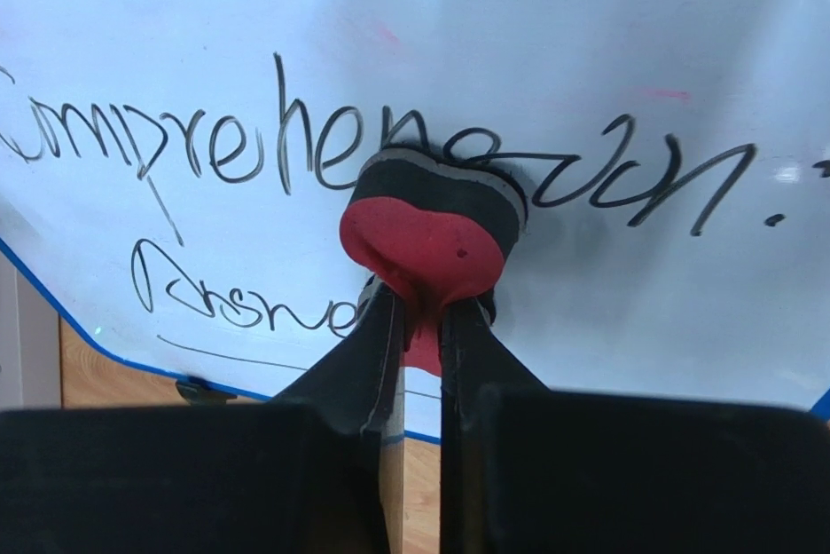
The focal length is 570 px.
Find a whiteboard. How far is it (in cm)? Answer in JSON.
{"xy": [730, 115], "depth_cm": 10.9}
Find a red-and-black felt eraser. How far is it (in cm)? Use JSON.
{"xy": [434, 217], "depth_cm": 11.3}
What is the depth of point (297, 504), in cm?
3.5
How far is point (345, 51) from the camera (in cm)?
12.1
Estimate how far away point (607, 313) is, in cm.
15.3
